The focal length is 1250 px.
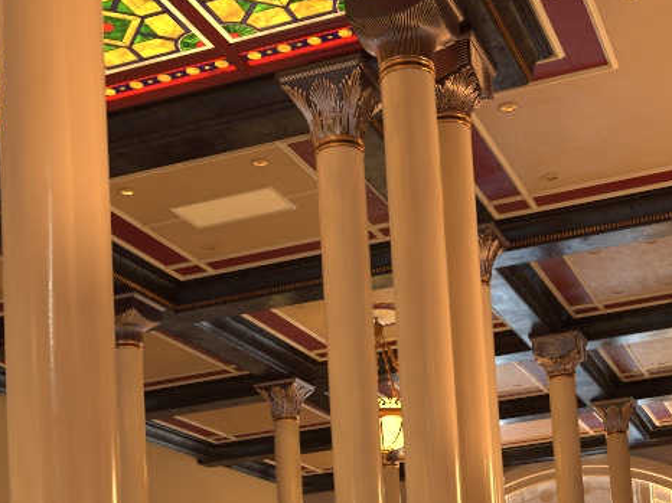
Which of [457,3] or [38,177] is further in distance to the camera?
[457,3]

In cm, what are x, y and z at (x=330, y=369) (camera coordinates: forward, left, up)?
(915, 5, -83)

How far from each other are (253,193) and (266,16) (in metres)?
3.09

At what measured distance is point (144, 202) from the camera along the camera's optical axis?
12.7 m

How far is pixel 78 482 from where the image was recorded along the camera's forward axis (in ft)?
13.3

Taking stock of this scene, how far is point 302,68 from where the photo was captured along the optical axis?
975 cm

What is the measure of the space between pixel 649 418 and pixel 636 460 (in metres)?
1.52

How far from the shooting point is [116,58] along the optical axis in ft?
33.3

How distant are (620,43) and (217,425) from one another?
12.7 m

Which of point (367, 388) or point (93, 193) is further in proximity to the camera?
point (367, 388)

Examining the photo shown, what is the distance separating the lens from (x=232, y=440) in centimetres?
2237

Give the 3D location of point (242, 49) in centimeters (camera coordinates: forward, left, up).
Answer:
(1001, 70, 142)

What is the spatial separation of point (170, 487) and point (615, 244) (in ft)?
35.9

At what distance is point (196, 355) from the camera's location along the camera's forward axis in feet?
57.3

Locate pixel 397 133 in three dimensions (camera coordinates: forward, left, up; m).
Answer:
(8.52, -0.38, 0.73)

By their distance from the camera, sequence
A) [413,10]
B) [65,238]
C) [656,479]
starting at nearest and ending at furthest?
[65,238]
[413,10]
[656,479]

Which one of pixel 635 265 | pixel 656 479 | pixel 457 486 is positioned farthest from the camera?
pixel 656 479

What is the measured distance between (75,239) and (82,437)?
66cm

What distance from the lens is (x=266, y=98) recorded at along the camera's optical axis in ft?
34.3

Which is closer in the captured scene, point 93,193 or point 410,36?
point 93,193

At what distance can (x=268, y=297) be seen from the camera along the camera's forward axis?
47.4ft

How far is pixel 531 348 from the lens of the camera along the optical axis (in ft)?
55.4

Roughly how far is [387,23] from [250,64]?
187cm
